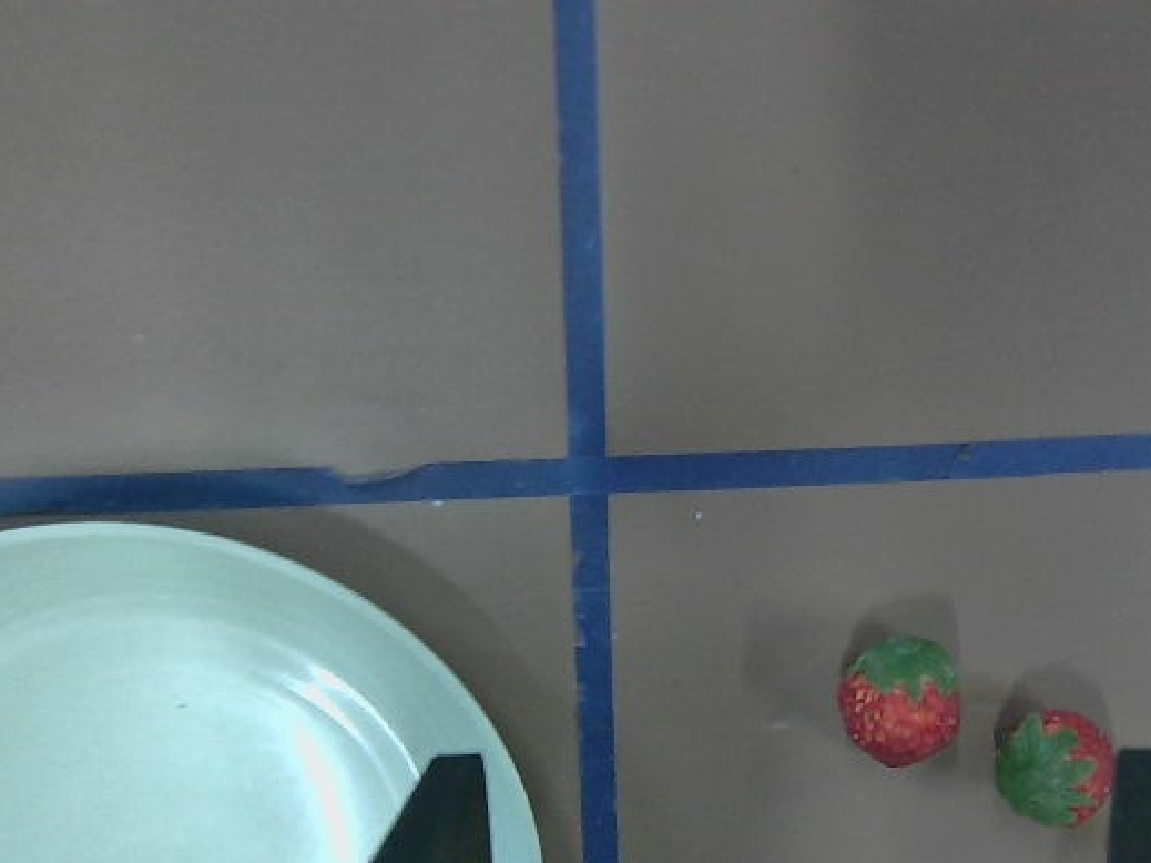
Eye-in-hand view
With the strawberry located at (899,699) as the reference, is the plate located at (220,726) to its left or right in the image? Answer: left
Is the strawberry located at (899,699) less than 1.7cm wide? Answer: No
